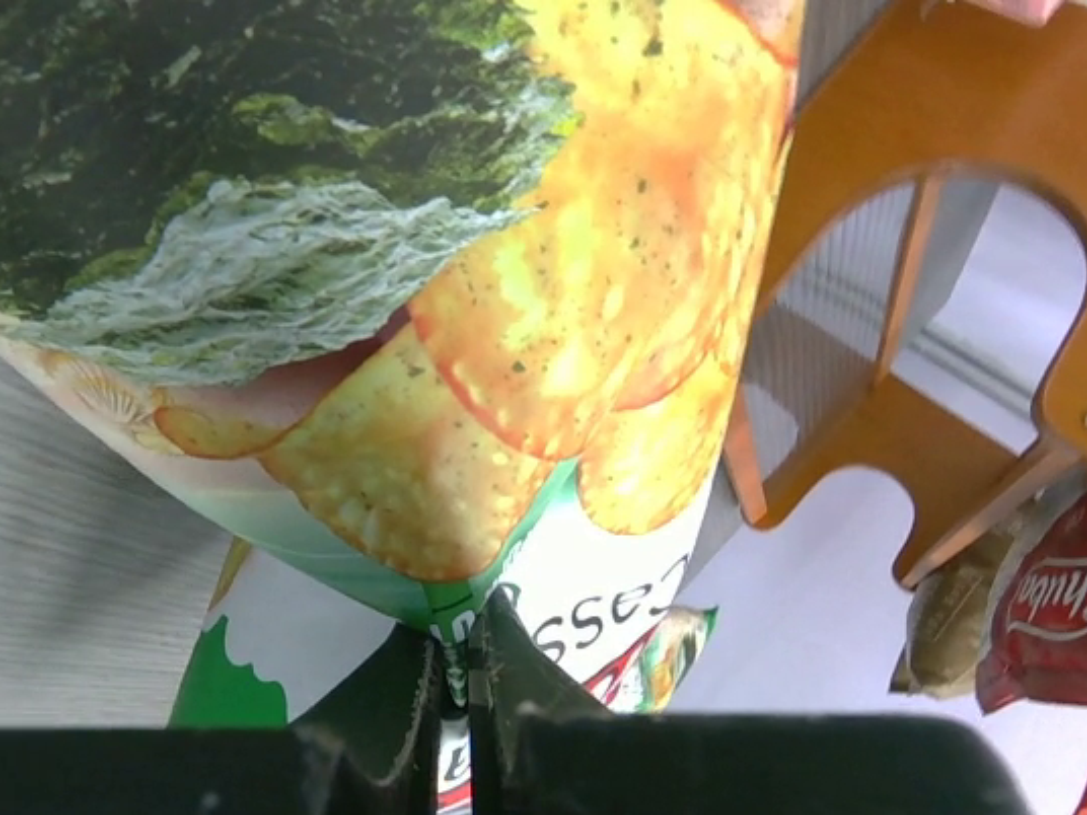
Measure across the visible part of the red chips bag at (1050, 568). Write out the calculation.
Real size ≈ 8.1 cm
Edges: (1050, 491), (1050, 700)
Size in the image = 700 − 491 = 209 px
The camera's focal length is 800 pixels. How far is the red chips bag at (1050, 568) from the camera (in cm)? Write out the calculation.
Depth = focal length × real size ÷ size in the image = 800 × 8.1 ÷ 209 = 31.0 cm
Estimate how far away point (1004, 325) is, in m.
0.788
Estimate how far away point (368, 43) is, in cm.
7.1
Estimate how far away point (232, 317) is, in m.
0.084
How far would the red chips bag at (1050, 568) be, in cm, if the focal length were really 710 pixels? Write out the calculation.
Depth = focal length × real size ÷ size in the image = 710 × 8.1 ÷ 209 = 27.5 cm
